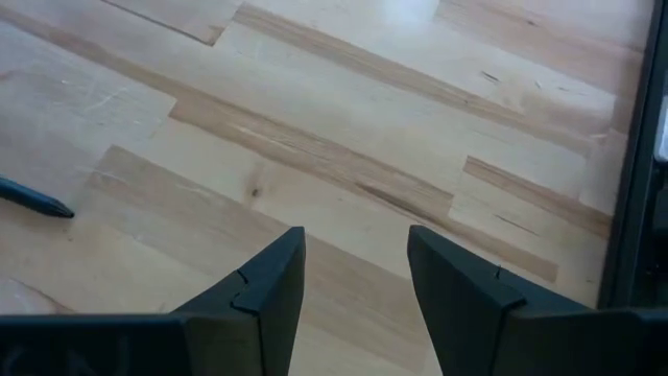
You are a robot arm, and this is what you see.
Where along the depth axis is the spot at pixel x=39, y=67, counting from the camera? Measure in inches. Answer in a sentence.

The z-distance from the camera to the spot at pixel x=39, y=67 is 8.5 in.

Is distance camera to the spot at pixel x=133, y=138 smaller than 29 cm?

yes

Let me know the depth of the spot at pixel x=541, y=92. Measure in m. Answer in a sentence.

The spot at pixel x=541, y=92 sits 0.232 m from the camera.

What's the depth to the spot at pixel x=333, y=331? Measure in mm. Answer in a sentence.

The z-distance from the camera to the spot at pixel x=333, y=331 is 183 mm.

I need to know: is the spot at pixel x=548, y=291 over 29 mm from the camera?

yes

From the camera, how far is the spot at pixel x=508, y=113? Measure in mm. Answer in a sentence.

The z-distance from the camera to the spot at pixel x=508, y=113 is 226 mm.

